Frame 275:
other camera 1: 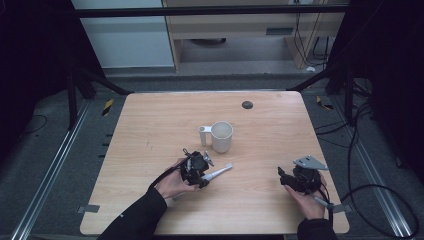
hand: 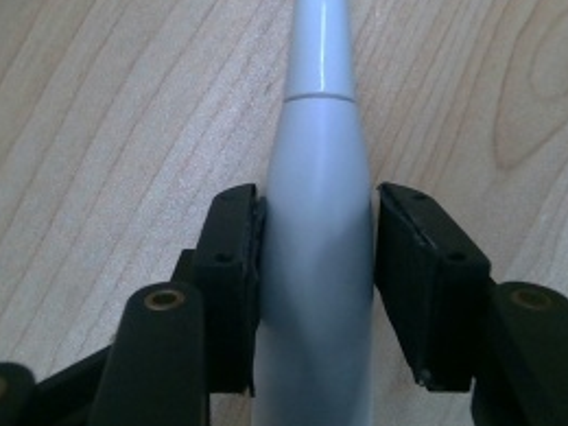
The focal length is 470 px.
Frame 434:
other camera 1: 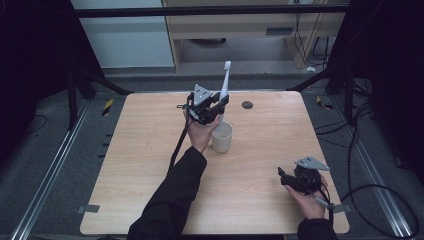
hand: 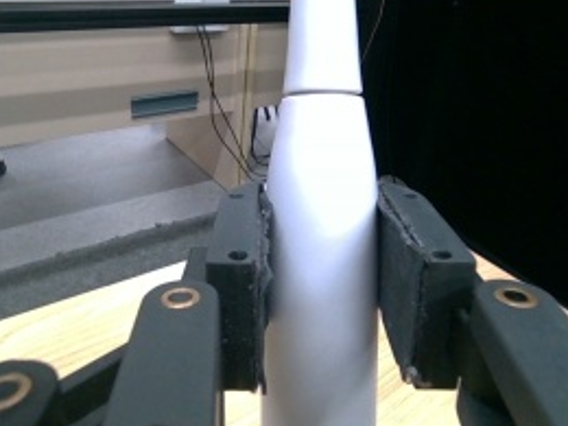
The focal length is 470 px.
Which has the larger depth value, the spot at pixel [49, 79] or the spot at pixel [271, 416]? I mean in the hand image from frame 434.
the spot at pixel [49, 79]
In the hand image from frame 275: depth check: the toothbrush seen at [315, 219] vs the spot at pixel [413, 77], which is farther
the spot at pixel [413, 77]
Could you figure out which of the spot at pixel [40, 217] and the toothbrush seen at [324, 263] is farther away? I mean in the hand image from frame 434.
the spot at pixel [40, 217]
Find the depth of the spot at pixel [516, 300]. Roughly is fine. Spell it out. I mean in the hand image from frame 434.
seven centimetres
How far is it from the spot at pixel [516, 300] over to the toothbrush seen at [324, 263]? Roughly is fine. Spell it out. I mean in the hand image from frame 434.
three centimetres
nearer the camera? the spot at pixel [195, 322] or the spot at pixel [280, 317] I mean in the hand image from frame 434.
the spot at pixel [195, 322]
